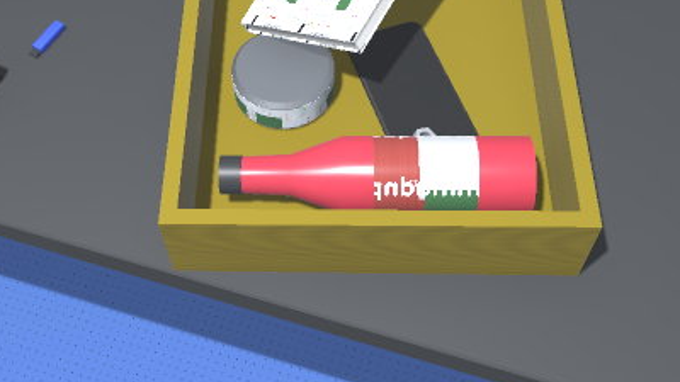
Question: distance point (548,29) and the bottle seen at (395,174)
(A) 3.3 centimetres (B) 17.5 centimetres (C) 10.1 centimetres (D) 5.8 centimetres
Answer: B

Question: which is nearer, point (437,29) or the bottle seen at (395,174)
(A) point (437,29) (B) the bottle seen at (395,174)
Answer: B

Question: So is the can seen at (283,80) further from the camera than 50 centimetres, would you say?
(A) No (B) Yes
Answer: B

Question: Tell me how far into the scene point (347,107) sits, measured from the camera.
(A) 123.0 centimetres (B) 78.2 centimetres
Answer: B

